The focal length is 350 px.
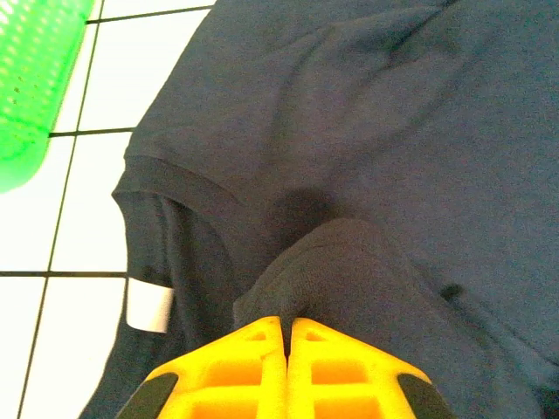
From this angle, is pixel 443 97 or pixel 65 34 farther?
pixel 65 34

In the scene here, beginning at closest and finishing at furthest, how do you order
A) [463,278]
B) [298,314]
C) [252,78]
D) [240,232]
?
[298,314] → [463,278] → [240,232] → [252,78]

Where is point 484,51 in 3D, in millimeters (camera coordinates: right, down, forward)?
(127, -99, 211)

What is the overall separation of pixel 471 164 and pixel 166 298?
0.19 metres

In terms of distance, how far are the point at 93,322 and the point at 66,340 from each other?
0.02m

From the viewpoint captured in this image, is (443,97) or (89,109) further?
(89,109)

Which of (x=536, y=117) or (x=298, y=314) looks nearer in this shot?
(x=298, y=314)

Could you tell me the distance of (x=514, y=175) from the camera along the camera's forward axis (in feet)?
0.62

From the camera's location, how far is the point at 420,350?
0.468 feet

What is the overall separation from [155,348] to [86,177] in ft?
0.41

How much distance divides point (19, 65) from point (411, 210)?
0.818ft

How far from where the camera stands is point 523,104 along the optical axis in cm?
19.8

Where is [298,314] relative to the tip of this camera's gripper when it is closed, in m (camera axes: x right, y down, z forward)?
(0.005, -0.004, 0.009)

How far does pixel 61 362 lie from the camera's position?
0.659 ft

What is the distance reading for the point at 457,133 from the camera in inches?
7.88

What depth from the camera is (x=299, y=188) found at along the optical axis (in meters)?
0.21

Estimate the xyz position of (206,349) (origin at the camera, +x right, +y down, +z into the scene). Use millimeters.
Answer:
(-15, 30, 74)

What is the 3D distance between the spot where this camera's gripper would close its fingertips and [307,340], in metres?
0.02

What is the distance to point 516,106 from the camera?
0.20 meters

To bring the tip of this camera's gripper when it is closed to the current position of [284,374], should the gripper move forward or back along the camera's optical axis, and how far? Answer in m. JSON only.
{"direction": "back", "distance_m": 0.029}

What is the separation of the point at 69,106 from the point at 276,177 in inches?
6.65

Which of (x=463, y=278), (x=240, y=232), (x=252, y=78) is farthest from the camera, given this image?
(x=252, y=78)

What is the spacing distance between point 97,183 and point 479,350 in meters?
0.24

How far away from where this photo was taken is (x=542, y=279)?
0.17 metres

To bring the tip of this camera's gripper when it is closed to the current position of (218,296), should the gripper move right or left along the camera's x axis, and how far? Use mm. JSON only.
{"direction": "left", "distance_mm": 35}

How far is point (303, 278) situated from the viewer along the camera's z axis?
0.12m

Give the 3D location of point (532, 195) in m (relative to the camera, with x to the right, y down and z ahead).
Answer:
(0.137, -0.008, 0.184)
